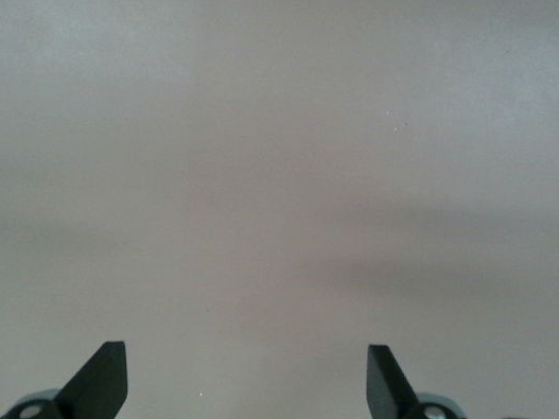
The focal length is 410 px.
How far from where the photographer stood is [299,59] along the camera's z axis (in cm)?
49.5

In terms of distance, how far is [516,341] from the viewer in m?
0.60

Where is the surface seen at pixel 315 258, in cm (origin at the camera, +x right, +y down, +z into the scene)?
(4.9, 6.6, 56.0)

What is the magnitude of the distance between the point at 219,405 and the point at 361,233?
1.105 feet

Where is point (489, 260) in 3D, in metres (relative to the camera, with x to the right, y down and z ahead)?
(0.289, 0.070, 0.564)

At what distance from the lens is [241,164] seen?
0.53 m

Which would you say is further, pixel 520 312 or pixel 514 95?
pixel 520 312

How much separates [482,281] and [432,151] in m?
0.20

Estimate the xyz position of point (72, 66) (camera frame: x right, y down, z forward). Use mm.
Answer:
(-252, -174, 492)

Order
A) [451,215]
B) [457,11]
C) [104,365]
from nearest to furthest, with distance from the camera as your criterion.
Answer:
[104,365]
[457,11]
[451,215]

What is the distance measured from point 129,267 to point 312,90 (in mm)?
338

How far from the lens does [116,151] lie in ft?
1.70

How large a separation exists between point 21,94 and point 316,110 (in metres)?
0.36

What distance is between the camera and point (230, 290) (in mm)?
570

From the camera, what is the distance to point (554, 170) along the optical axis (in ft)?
1.75

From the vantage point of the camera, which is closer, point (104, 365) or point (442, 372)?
point (104, 365)

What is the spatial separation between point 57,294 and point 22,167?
7.09 inches

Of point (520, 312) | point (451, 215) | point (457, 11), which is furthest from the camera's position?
point (520, 312)

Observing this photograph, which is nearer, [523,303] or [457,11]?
[457,11]

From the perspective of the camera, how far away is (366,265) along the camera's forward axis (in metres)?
0.56

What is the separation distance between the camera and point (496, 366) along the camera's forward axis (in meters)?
0.61

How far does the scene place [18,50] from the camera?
0.49 m

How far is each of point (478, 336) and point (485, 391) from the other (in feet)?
0.31
